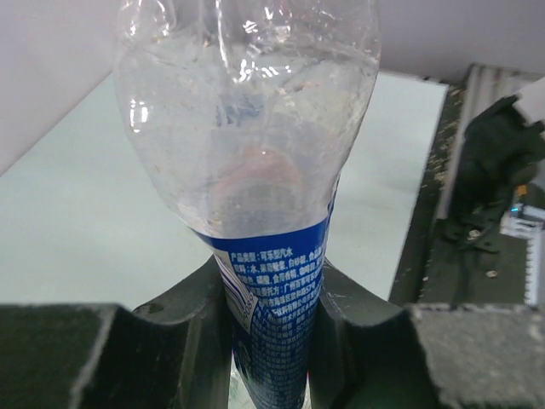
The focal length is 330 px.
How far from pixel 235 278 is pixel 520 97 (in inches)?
17.18

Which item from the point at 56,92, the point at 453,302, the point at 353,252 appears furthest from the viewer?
the point at 56,92

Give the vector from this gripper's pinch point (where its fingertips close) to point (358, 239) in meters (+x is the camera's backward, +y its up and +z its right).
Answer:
(-0.329, -0.029, 0.122)

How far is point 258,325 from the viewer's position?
0.288 feet

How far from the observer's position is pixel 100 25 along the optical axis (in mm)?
711

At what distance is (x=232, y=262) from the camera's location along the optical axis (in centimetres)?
7.8

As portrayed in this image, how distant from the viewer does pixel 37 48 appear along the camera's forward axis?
2.013 ft

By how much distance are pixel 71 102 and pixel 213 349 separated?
31.11 inches

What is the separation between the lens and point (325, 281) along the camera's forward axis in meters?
0.096

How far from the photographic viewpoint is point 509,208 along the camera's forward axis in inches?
18.60

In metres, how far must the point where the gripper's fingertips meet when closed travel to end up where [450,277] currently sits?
0.372

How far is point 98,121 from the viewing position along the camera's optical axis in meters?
0.671

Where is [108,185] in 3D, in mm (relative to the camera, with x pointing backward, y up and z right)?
(-576, 38, -291)

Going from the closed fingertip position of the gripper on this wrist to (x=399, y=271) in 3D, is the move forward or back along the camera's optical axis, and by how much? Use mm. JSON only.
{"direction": "forward", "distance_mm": 299}

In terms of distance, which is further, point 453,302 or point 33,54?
point 33,54

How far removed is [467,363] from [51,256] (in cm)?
60.3

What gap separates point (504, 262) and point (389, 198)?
0.171 metres

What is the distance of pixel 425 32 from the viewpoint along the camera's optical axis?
2.119 ft

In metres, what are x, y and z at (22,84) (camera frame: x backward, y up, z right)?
(-0.607, 0.225, -0.466)

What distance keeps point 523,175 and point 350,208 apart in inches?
8.59

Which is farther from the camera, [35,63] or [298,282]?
[35,63]

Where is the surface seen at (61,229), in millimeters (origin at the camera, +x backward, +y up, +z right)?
(-535, -36, -347)

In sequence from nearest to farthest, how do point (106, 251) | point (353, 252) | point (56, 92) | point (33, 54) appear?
point (353, 252), point (106, 251), point (33, 54), point (56, 92)

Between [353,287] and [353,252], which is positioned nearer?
[353,287]

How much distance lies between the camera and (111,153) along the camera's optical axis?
0.617 metres

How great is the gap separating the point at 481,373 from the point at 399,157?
0.564 m

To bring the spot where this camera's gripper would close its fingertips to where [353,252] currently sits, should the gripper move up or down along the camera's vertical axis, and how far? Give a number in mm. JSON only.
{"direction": "down", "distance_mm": 46}
